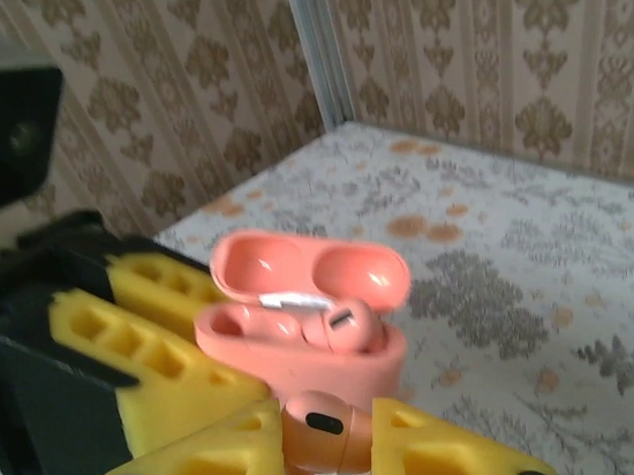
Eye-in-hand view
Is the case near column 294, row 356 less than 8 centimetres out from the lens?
No.
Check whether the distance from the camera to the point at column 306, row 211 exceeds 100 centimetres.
No.
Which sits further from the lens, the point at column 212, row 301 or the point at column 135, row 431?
The point at column 212, row 301.
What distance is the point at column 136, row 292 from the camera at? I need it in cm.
Around 14.1 centimetres.
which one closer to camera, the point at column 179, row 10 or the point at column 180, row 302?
The point at column 180, row 302.
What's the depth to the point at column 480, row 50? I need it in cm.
Around 52.2 centimetres.
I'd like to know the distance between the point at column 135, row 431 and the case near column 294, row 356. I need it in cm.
Around 4.3 centimetres.
